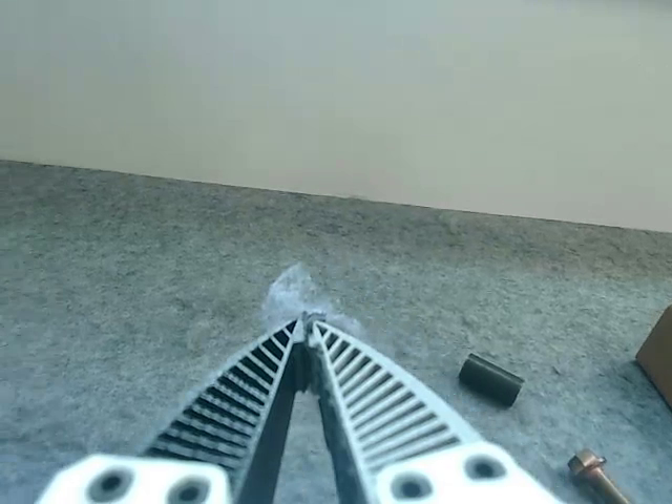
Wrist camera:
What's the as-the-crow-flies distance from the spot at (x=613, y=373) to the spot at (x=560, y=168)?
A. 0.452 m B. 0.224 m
B
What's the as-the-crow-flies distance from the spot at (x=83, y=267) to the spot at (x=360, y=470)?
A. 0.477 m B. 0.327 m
B
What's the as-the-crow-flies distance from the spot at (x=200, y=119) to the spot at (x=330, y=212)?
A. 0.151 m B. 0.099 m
A
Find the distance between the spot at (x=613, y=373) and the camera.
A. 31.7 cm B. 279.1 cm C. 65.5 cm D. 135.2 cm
A
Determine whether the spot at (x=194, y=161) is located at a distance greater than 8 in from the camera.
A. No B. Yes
B
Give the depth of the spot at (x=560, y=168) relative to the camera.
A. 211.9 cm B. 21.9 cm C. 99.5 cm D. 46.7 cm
D
